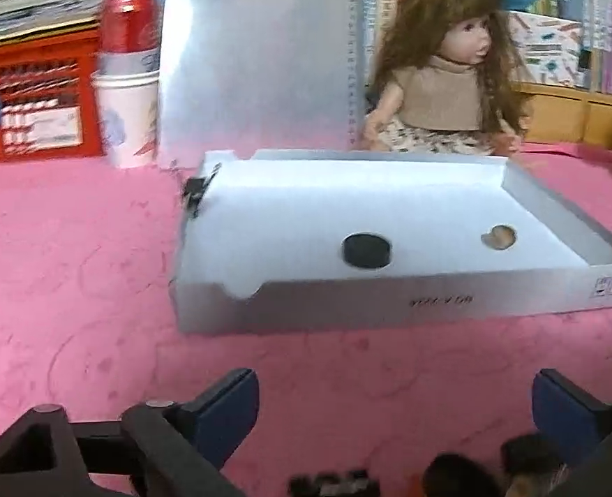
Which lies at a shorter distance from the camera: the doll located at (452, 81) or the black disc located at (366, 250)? black disc
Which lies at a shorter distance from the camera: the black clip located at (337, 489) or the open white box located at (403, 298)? black clip
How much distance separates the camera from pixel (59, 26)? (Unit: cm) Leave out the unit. 48.1
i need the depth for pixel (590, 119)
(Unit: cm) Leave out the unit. 64.8
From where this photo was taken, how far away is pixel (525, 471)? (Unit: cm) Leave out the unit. 17.8
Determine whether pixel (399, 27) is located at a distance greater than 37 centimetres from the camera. yep
